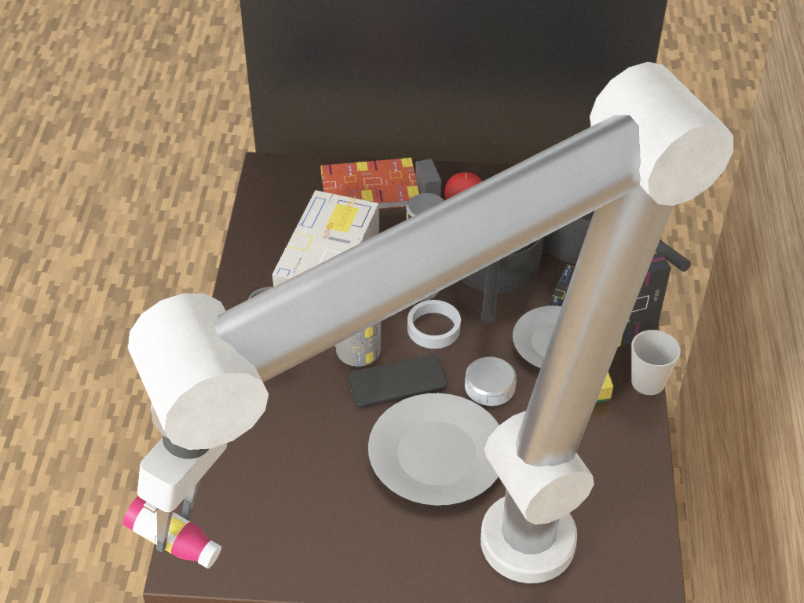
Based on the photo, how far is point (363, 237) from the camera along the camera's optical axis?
2270 millimetres

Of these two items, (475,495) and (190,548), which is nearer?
(190,548)

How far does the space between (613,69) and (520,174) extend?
126.0 centimetres

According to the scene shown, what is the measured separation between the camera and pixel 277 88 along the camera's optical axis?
2.610m

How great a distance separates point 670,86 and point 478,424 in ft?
2.748

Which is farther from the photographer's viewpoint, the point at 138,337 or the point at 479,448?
the point at 479,448

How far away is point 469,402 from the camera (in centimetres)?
209.1

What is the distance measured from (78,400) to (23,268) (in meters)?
0.504

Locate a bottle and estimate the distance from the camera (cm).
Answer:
(177, 537), 148.2 cm

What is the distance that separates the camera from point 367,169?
98.15 inches

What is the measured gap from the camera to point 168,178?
3.642 metres

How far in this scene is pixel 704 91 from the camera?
3.928 metres

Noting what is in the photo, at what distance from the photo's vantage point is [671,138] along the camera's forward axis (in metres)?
1.326

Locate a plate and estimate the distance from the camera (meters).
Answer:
(433, 448), 2.045 meters

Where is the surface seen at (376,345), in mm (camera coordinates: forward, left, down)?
(2147, 43, 75)

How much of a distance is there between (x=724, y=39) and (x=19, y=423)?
2.517 metres

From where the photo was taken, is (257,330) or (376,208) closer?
(257,330)

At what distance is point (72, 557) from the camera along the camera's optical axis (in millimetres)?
2786

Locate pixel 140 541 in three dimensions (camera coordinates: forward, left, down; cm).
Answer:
(281.4, 58.0, 53.3)
